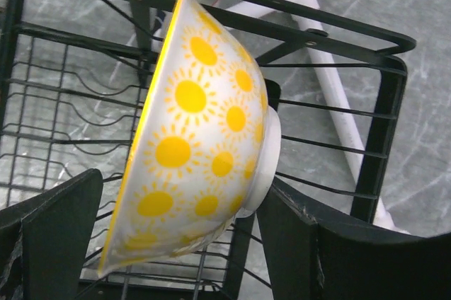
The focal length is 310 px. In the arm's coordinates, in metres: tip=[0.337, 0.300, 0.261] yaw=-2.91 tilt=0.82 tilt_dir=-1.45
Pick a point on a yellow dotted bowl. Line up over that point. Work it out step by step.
Yellow dotted bowl: pixel (201, 166)
Where the gripper would land: (177, 175)
Gap right in the picture ≈ 0.004 m
Gap up in the picture ≈ 0.012 m
Picture right, in the arm's axes = (cos(yaw), sin(yaw)) = (cos(-2.91), sin(-2.91)) = (-0.973, -0.230)
Picture up, in the arm's axes = (-sin(yaw), cos(yaw)) = (0.230, -0.973)
Move = gap right · picture right + gap up · picture up = 0.004 · (-0.973, -0.230) + 0.012 · (0.230, -0.973) = (-0.001, -0.013) m
Target = tip + move = (0.337, 0.300) + (-0.001, -0.013) = (0.336, 0.287) m
Distance to move = √((-0.001)² + (-0.013)²) = 0.013 m
Lined up already (within 0.02 m)? 0.013 < 0.02, so yes
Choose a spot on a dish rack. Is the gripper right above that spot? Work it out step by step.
Dish rack: pixel (42, 114)
Where the gripper would land: (177, 175)
Gap right in the picture ≈ -0.146 m
Gap up in the picture ≈ 0.035 m
Picture right, in the arm's axes = (cos(yaw), sin(yaw)) = (cos(-2.91), sin(-2.91)) = (-0.973, -0.230)
Picture up, in the arm's axes = (-sin(yaw), cos(yaw)) = (0.230, -0.973)
Move = gap right · picture right + gap up · picture up = -0.146 · (-0.973, -0.230) + 0.035 · (0.230, -0.973) = (0.150, 0.000) m
Target = tip + move = (0.337, 0.300) + (0.150, 0.000) = (0.487, 0.300) m
Distance to move = √(0.150² + 0.000²) = 0.150 m
Lined up (within 0.02 m)? 0.150 ≥ 0.02, so no
